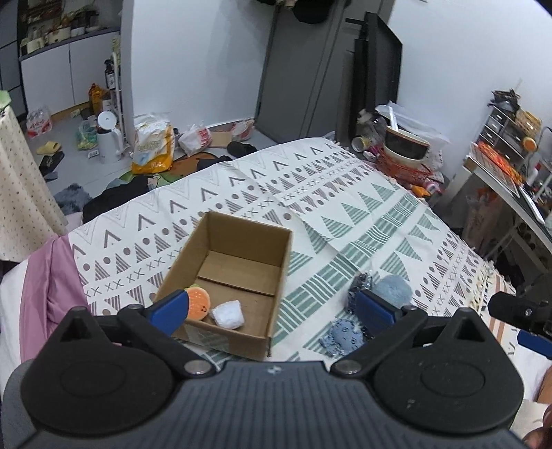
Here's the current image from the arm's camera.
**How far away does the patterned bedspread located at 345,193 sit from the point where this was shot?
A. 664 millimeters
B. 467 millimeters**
A

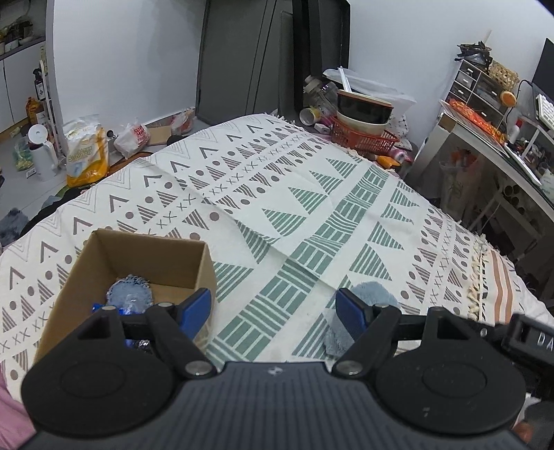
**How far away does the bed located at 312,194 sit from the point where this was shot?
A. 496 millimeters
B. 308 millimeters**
A

